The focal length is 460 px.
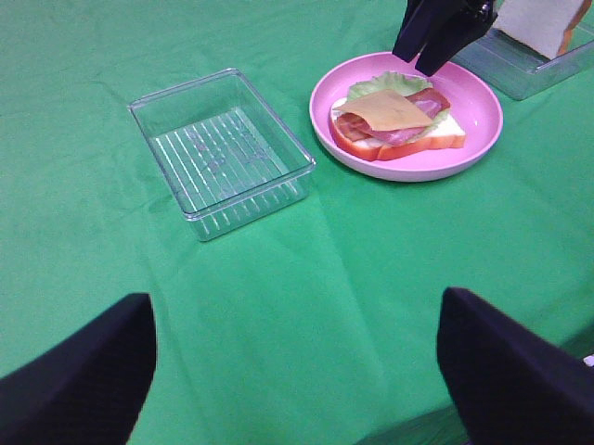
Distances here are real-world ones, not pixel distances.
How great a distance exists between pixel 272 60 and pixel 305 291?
36.6 cm

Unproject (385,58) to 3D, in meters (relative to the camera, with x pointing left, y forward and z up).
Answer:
(-0.113, 0.577, 0.180)

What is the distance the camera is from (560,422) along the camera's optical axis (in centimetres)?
7.1

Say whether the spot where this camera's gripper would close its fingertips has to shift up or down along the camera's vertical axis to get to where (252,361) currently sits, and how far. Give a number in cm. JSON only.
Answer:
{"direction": "down", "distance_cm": 9.3}

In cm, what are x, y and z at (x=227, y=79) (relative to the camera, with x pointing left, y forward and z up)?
(7.9, 53.9, 14.5)

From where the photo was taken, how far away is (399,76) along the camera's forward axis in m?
0.552

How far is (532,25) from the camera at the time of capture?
0.607 meters

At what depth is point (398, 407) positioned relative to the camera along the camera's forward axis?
0.336 meters

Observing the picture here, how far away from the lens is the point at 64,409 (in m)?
0.076

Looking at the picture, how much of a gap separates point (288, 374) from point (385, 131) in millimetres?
263

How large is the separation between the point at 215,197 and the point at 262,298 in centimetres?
12.8

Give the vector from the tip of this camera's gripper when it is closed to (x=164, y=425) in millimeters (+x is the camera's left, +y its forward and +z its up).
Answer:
(94, 213, -129)

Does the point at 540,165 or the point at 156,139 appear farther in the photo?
the point at 156,139

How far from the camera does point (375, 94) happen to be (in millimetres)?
530

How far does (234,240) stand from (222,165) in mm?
103

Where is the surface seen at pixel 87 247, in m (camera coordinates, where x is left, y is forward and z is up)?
(0.198, 0.439, -0.043)

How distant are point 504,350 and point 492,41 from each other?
65.3 centimetres

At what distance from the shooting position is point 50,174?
50.5cm

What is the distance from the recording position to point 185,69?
2.068ft

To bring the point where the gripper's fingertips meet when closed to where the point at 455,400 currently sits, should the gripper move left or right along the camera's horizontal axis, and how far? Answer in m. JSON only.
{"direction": "right", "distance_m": 0.039}

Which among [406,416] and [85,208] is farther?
[85,208]

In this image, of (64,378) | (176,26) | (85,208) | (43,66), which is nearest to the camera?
(64,378)

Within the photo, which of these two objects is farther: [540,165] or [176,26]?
[176,26]

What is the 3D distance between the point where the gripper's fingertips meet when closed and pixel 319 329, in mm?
267

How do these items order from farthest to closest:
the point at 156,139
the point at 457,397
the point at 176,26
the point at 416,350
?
the point at 176,26 → the point at 156,139 → the point at 416,350 → the point at 457,397

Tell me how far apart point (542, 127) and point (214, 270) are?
1.313ft

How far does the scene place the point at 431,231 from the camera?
438mm
